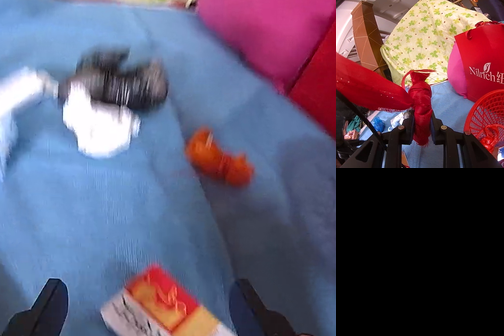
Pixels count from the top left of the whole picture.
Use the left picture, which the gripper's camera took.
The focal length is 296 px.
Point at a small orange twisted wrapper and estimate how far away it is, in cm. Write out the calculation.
Position in the image: (218, 158)
Edges: (188, 139), (249, 183)
Size in the image = √((249 - 188)² + (183 - 139)²) = 75 px
Real size ≈ 7.4 cm
Depth = focal length × real size / size in the image = 296 × 7.4 / 75 = 29.2 cm
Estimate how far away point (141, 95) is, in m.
0.29
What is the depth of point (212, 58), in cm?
44.2
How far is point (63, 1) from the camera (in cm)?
52.4
